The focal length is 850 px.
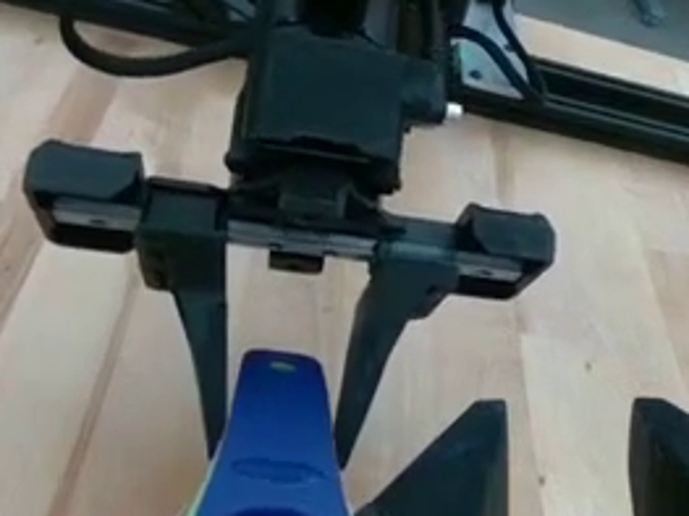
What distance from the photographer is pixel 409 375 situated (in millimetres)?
392

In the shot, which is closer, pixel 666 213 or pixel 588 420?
pixel 588 420

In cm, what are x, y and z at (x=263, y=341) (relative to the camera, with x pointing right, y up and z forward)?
(-3.5, -3.8, 39.1)

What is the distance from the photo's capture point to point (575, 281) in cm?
46.7

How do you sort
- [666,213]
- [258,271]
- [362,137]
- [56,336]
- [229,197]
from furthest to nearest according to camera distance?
[666,213], [258,271], [56,336], [229,197], [362,137]

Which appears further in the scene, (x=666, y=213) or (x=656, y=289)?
(x=666, y=213)

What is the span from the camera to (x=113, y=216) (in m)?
0.290

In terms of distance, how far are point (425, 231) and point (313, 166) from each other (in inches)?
1.90

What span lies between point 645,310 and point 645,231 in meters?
0.076

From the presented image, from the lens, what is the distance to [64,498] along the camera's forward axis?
0.319 metres

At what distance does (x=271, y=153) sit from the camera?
274mm

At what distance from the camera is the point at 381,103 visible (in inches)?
10.63

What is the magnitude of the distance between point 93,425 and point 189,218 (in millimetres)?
107

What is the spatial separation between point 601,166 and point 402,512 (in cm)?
52.4

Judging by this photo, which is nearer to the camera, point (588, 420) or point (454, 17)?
point (588, 420)

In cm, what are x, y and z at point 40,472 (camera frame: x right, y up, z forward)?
(-10.8, -7.8, 32.4)

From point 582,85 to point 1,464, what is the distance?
45.6cm

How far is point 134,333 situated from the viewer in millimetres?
380

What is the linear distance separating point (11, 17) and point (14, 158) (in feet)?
0.446

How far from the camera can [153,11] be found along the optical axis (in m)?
0.554

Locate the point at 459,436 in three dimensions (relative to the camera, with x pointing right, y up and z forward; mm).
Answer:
(13, -19, 92)

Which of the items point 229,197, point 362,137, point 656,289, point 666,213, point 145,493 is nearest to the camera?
point 362,137

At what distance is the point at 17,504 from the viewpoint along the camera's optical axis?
314 millimetres
